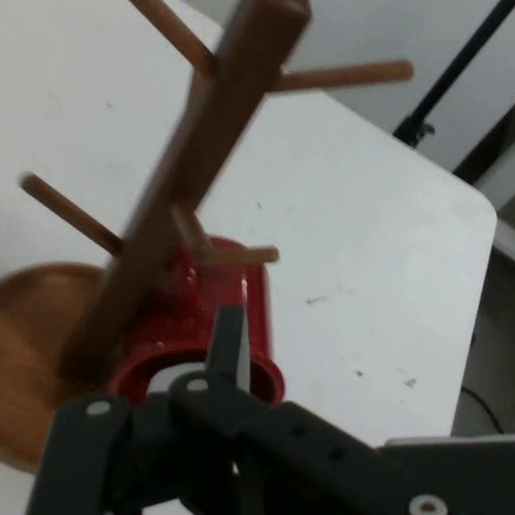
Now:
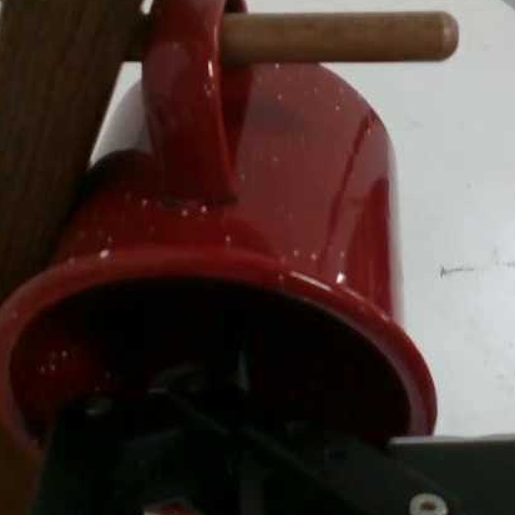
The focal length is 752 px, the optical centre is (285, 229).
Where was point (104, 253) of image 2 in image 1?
[156, 342]
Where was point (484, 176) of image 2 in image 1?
[332, 236]
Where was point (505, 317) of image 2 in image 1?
[344, 324]
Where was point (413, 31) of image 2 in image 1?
[259, 255]
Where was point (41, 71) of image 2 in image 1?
[127, 278]
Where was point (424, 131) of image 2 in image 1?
[294, 212]
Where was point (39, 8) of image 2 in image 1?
[129, 262]
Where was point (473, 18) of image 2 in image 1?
[325, 122]
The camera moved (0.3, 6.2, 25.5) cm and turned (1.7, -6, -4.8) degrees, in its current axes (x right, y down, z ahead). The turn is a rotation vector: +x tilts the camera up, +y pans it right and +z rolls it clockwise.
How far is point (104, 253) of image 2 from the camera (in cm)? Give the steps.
Match in image 1: (156, 342)
Lens distortion: small
Corrected for the turn = (156, 342) rotated by (-1.7, 6, 4.8) degrees = (226, 355)
Disparity in x = 226 - 104 = 122 px
Pixels from centre = 226 - 285 = -59 px
Depth = (focal length × move right - pixels from centre × move ahead) / disparity = (752 × 0.3 - (-59) × 25.5) / 122 = (225.6 - (-1504.5)) / 122 = 1730.1 / 122 = 14.2 cm
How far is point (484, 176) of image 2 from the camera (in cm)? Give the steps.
Match in image 1: (332, 236)
Lens distortion: small
Corrected for the turn = (332, 236) rotated by (-1.7, 6, 4.8) degrees = (410, 266)
Disparity in y = 266 - 176 = 90 px
Pixels from centre = 266 - 229 = 37 px
Depth = (focal length × move down - pixels from centre × move ahead) / disparity = (752 × 6.2 - 37 × 25.5) / 90 = (4662.4 - 943.5) / 90 = 3718.9 / 90 = 41.3 cm
